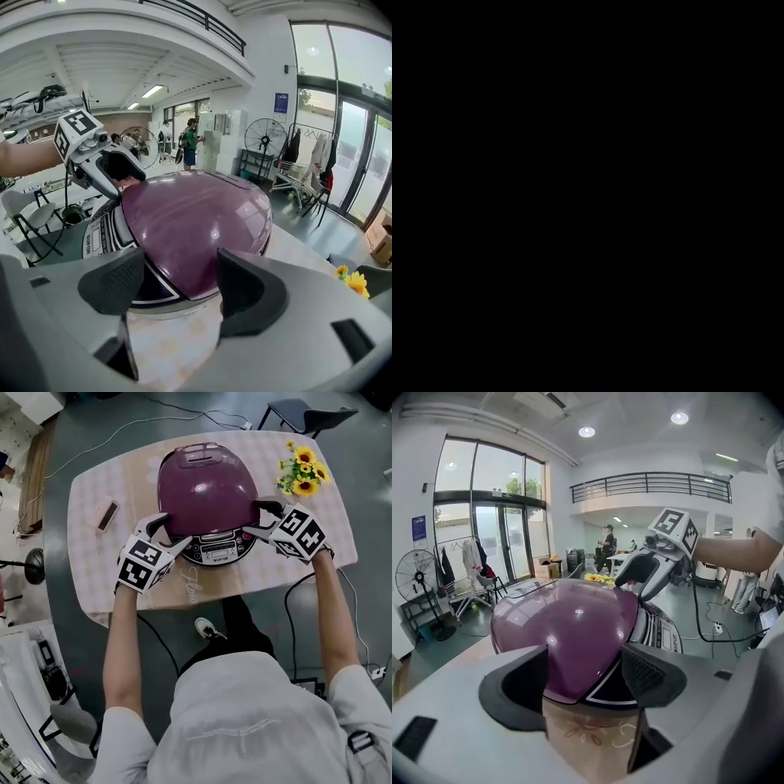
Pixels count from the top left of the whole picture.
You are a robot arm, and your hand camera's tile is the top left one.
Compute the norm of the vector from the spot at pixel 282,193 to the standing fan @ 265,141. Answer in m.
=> roughly 1.263 m
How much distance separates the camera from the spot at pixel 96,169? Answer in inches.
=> The spot at pixel 96,169 sits about 6.5 in away.
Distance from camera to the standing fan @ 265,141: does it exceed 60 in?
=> yes
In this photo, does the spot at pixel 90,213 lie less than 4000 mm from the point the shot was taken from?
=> yes
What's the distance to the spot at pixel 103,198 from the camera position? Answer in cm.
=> Close to 56.4 cm.
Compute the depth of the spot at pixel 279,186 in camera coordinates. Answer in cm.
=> Looks like 236.0 cm.
